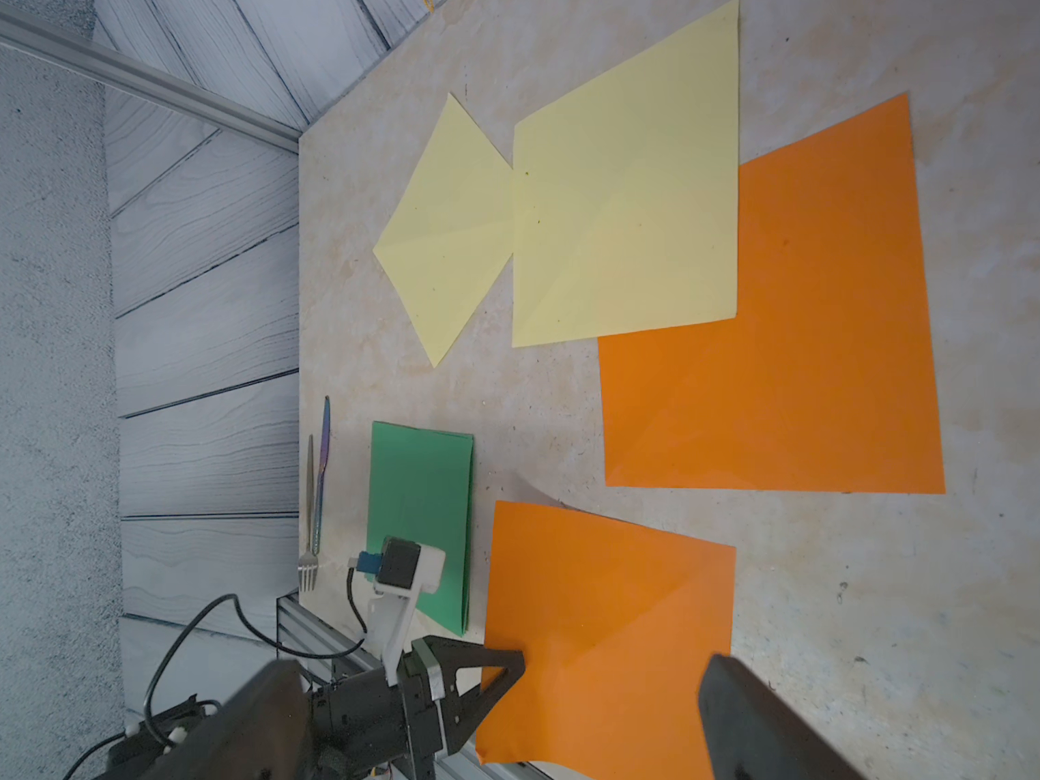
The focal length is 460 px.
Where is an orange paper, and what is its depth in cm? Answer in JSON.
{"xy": [789, 396], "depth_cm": 27.2}
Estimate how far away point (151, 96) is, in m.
0.615
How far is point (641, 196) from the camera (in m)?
0.336
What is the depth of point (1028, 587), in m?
0.207
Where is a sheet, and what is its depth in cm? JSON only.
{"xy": [626, 155], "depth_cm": 34.5}
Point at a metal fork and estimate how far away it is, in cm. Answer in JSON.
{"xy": [307, 567], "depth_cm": 69.6}
